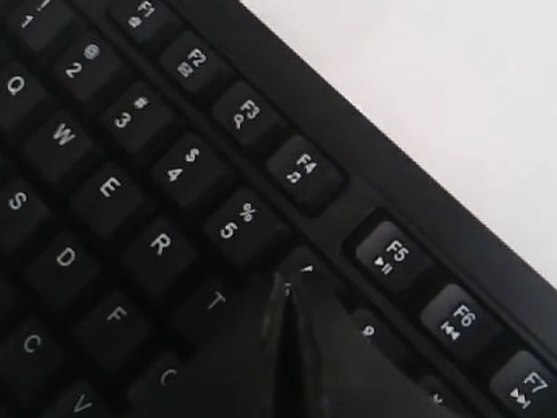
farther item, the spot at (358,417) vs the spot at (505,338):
the spot at (505,338)
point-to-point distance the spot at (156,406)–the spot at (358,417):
22 millimetres
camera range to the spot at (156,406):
71 millimetres
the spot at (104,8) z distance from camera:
162 millimetres
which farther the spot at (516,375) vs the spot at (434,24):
the spot at (434,24)
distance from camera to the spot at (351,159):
149 millimetres
